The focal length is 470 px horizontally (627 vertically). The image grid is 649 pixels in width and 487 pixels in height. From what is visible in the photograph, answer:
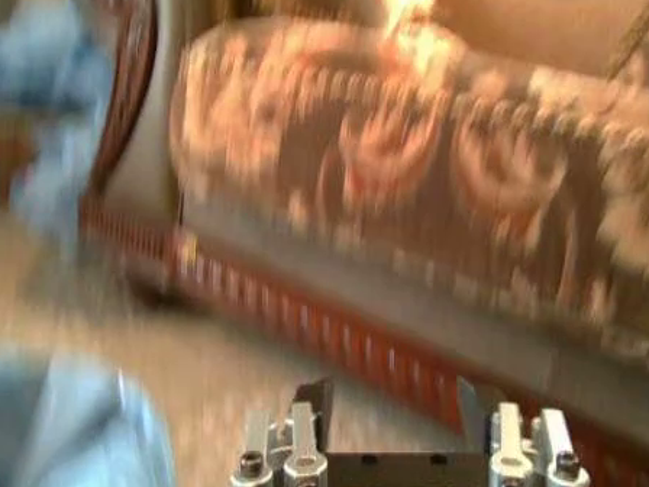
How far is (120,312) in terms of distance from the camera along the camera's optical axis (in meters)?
1.00

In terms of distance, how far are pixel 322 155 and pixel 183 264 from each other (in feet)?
1.26

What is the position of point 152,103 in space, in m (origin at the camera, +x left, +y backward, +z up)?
(0.310, -0.885, 0.191)

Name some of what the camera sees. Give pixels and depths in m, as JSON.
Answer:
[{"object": "sofa", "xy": [509, 222], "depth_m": 0.532}]

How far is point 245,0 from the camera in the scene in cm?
87.8

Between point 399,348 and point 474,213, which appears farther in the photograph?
point 399,348

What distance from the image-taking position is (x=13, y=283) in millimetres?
1028

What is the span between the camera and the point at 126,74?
0.90 m

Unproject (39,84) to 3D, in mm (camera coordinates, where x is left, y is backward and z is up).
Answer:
(770, -1347, 324)

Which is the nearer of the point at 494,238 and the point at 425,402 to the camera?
the point at 494,238

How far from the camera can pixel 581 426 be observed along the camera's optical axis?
597 millimetres

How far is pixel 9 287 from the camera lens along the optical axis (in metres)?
1.01

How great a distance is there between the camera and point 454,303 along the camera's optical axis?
669 mm

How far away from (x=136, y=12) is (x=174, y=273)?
35.7 centimetres

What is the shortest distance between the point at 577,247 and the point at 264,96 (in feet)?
1.46

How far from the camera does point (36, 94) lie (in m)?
1.36

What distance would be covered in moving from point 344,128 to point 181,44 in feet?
1.20

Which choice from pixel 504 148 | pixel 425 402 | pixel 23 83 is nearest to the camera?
pixel 504 148
